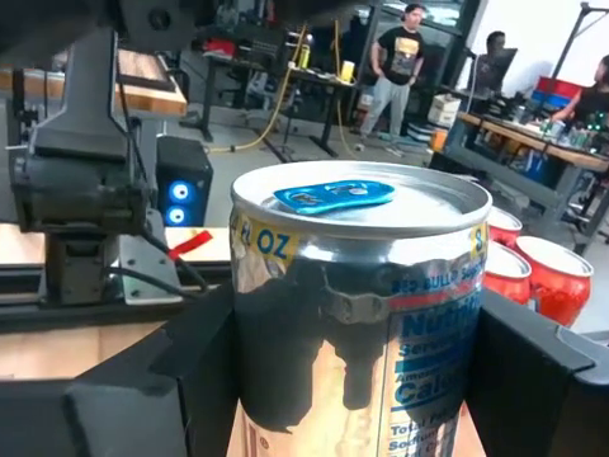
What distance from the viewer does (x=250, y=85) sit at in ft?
13.461

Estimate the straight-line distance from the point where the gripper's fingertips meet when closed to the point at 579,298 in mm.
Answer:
248

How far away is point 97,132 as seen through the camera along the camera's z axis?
1.057ft

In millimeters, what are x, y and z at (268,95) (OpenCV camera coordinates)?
(-359, -1328, 4124)

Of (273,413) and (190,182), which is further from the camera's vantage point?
(190,182)

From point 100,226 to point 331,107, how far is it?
13.214 ft

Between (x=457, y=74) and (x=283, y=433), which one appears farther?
(x=457, y=74)

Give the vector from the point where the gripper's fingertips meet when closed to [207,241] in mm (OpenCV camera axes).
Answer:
(-133, -1, 405)

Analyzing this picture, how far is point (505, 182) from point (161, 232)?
3115 mm

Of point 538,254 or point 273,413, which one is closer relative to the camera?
point 273,413

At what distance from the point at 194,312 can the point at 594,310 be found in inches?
122.45

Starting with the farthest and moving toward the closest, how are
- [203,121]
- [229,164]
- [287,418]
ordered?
1. [203,121]
2. [229,164]
3. [287,418]

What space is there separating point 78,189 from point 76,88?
0.080m

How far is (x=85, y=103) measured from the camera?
318 mm

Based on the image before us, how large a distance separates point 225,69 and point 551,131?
2.897 m

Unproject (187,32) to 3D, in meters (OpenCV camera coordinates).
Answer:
(-0.042, -0.071, 0.149)

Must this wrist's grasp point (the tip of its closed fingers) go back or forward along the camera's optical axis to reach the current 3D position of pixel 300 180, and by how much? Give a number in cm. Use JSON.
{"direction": "back", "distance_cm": 2.0}

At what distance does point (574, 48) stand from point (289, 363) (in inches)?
183.83

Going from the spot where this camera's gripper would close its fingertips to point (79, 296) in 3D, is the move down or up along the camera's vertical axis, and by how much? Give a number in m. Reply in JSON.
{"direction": "down", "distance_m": 0.040}

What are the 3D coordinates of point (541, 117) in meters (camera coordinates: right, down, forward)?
(1.863, -0.874, 3.167)

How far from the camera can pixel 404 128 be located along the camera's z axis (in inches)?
189.82

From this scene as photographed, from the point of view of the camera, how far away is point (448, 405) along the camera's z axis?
7.9cm

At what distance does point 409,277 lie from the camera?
0.066 metres

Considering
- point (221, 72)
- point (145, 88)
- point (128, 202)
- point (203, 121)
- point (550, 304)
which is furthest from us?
point (221, 72)

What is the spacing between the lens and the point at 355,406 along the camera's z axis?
7.1 centimetres

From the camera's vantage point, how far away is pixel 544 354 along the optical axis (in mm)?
64

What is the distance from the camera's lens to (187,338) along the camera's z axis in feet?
0.232
